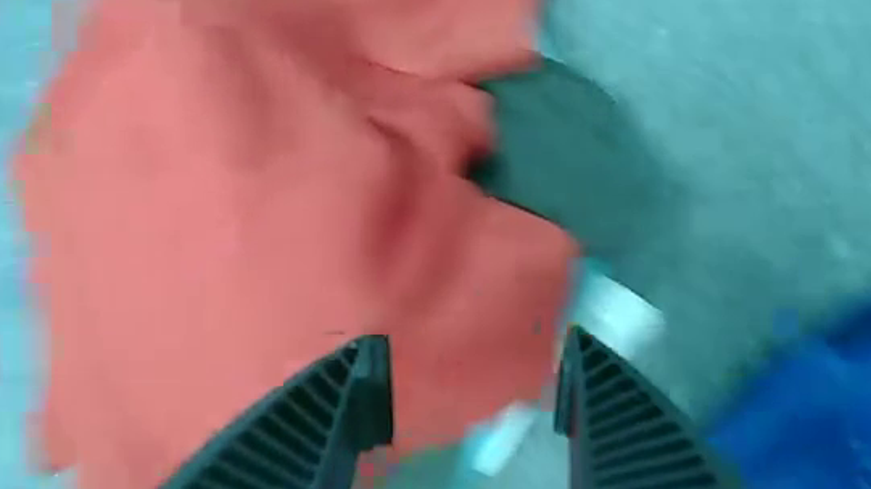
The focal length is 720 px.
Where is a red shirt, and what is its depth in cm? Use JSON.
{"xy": [245, 198], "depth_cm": 18.5}
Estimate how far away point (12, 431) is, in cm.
29.5
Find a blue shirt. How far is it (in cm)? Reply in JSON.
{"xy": [841, 441], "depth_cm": 26.0}
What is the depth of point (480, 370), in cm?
21.6
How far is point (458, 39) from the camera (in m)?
0.273
